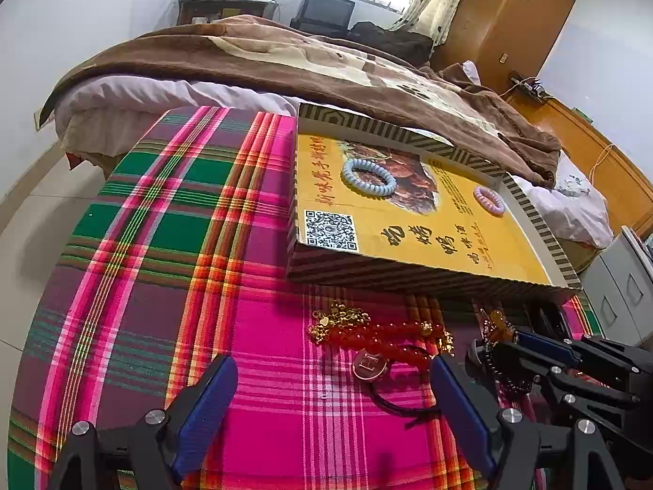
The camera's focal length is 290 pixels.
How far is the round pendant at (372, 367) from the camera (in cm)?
16.2
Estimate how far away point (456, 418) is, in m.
0.084
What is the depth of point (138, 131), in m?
0.414
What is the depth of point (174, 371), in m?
0.125
